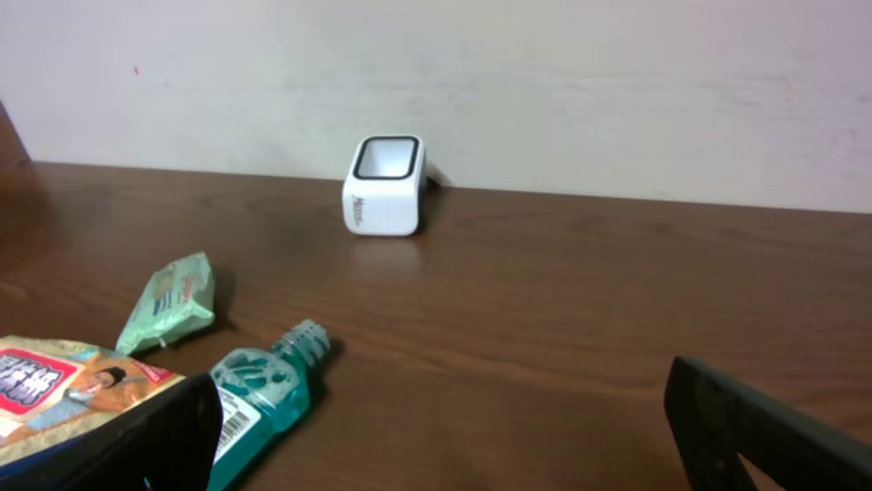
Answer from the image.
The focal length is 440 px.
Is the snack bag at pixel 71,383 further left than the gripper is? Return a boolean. True
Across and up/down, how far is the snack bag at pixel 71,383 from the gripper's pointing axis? Left 24.1 cm, down 13.5 cm
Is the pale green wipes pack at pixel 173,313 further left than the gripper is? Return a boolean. True
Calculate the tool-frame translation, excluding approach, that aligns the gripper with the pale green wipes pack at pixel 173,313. Left 21.6 cm, down 13.3 cm
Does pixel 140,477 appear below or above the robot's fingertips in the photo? Below
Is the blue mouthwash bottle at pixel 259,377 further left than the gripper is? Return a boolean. True
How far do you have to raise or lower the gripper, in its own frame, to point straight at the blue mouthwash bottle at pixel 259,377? Down 12.4 cm
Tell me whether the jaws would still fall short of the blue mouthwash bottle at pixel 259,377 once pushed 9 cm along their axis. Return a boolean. True
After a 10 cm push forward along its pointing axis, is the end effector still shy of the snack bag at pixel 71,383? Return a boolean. True
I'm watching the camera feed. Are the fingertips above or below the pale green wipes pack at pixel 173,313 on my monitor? Below
